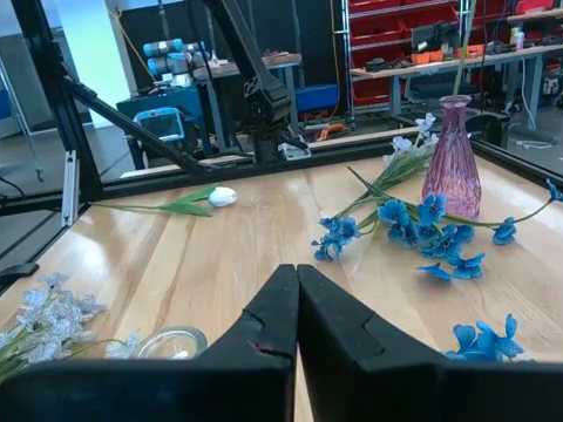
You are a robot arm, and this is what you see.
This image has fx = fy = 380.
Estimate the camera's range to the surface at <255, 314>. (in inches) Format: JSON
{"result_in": 2.8}
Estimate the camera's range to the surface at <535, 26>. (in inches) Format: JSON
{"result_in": 144.5}
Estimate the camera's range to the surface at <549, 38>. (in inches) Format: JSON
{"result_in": 143.2}
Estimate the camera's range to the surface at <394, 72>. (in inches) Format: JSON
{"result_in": 134.2}
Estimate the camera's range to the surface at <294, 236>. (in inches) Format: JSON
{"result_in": 19.7}
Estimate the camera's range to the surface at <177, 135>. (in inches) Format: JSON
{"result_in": 108.2}
